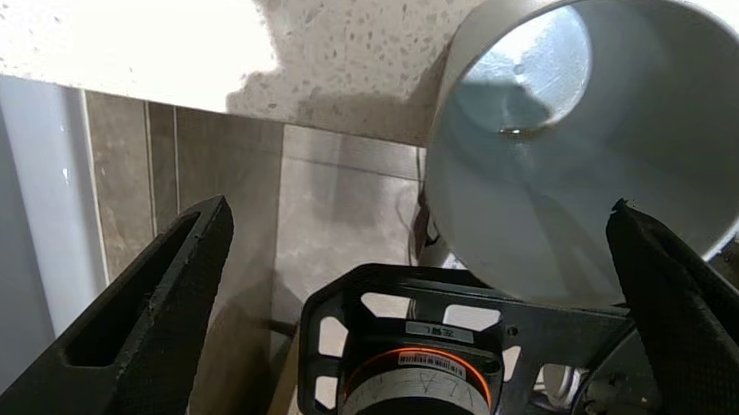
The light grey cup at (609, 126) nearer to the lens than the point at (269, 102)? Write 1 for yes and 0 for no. 1
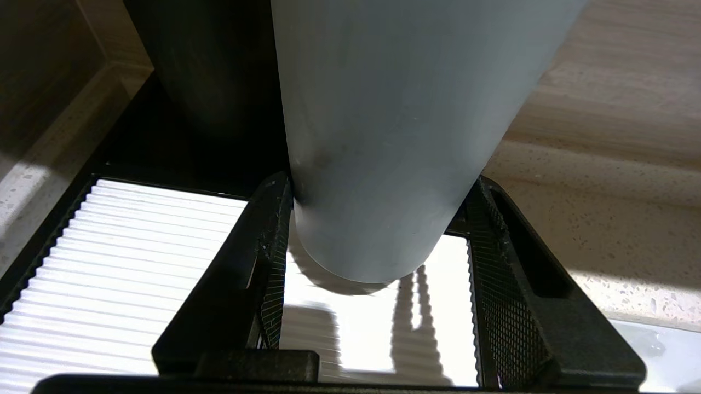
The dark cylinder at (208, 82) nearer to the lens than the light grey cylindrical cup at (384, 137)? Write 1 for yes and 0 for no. 0
